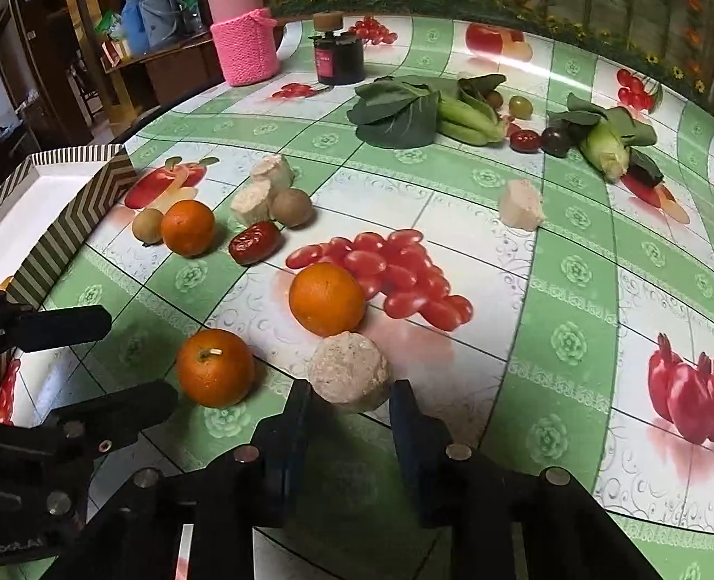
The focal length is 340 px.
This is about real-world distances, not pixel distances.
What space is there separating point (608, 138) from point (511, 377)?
23.0 cm

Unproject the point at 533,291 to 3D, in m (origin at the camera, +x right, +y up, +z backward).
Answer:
(0.089, 0.000, -0.154)

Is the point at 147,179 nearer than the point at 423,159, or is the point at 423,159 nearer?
the point at 423,159

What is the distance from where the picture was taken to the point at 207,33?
40.99 inches

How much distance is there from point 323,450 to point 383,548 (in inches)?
1.74

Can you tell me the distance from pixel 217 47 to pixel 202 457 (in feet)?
1.51

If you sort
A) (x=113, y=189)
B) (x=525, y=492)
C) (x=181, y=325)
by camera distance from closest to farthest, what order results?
(x=525, y=492) → (x=181, y=325) → (x=113, y=189)

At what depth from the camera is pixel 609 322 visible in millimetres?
140

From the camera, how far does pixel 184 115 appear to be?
334mm

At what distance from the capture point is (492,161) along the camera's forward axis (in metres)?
0.22

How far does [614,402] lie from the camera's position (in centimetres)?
11.6

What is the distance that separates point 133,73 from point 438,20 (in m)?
1.94

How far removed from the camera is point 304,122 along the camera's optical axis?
0.27m

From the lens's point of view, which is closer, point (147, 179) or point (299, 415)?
point (299, 415)

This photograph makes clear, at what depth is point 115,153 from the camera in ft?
0.74

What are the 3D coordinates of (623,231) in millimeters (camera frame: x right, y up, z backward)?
(188, 43, -180)

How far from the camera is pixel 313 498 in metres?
0.10

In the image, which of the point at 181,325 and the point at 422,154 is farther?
the point at 422,154

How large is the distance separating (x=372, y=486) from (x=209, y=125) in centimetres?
34.7

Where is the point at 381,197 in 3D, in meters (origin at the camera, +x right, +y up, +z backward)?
(0.015, 0.056, -0.200)

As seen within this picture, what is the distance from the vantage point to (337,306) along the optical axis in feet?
0.41

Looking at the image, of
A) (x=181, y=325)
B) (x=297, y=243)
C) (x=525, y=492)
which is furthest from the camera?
(x=297, y=243)

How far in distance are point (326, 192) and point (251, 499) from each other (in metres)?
0.18
